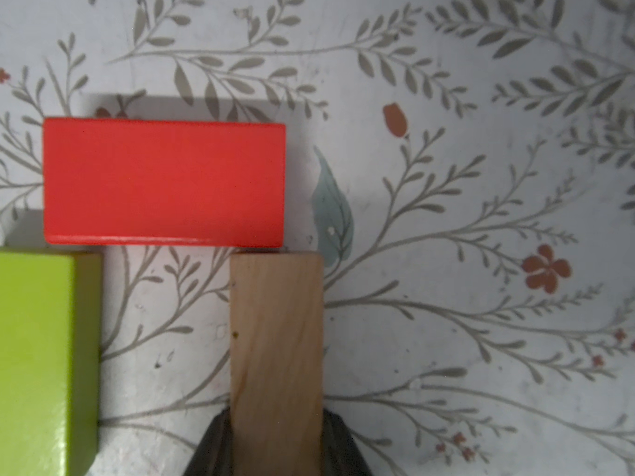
### Which lies at a greater distance from the gripper's fingertips, the tan block at (276,366) or the lime green block at (23,370)? Format: JSON
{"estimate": "lime green block"}

### quick one: does the red block at (164,182) move right or left to get to the lime green block at (23,370)? Format: JSON
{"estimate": "left"}

### To head to the lime green block at (23,370), should the red block at (164,182) move down or up in the image? Format: JSON
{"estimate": "down"}

